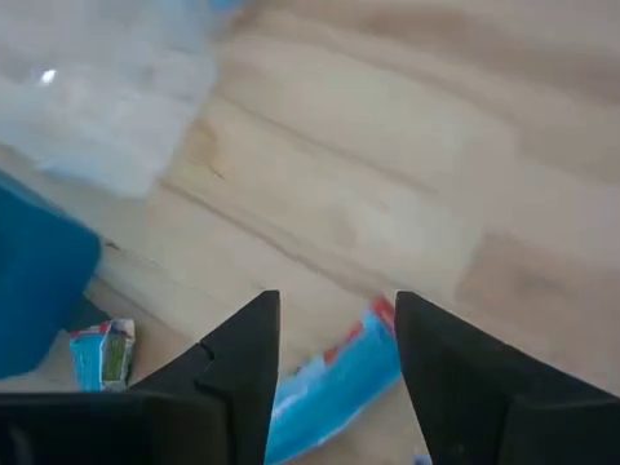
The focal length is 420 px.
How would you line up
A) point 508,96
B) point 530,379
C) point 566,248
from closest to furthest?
point 530,379, point 566,248, point 508,96

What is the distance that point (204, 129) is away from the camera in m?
0.30

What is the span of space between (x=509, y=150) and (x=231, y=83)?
0.20m

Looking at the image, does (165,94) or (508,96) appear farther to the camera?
(165,94)

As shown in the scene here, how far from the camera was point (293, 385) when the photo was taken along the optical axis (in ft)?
0.73

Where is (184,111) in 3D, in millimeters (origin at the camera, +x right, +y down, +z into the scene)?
(-95, -91, 314)

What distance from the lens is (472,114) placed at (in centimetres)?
25.3

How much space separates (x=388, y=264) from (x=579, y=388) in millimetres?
183

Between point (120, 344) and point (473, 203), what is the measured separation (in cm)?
22.5

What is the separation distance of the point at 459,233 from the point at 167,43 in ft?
0.88

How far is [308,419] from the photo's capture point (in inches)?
8.30

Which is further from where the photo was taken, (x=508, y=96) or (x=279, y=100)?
(x=279, y=100)

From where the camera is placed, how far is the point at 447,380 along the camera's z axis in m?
0.08

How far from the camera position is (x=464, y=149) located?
9.78 inches

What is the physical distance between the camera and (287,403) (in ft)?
0.71

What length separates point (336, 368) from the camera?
21.6 centimetres

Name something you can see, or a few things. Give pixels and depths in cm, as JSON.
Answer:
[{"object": "blue bar", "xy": [335, 375], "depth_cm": 21.4}]

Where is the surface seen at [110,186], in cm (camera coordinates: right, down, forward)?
(-15.2, -3.5, 31.4)
